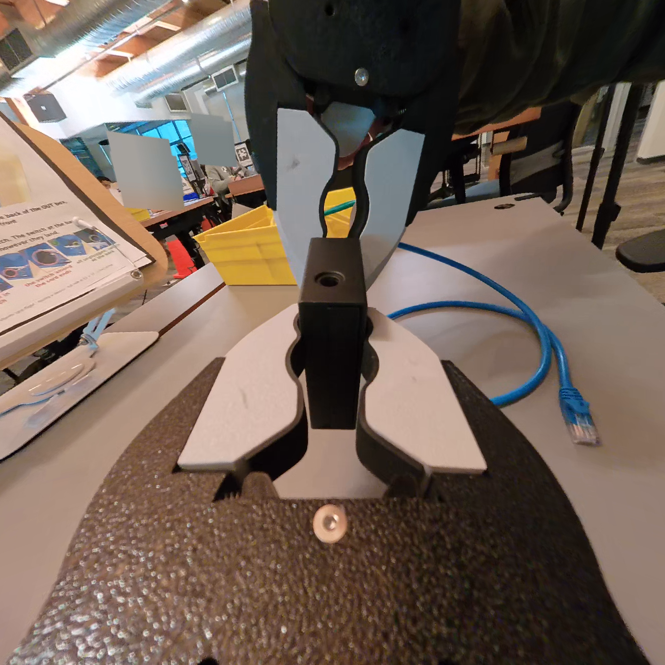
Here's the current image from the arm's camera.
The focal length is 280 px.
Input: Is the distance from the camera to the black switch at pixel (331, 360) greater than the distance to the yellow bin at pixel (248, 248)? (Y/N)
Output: N.
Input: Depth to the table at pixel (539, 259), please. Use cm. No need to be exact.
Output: About 35 cm.
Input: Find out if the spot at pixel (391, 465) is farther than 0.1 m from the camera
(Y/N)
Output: N.
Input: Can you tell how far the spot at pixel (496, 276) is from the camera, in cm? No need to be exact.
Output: About 34 cm.
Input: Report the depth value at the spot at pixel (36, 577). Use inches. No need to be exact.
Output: About 7 in.
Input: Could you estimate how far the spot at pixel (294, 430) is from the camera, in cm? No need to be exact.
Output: About 7 cm.
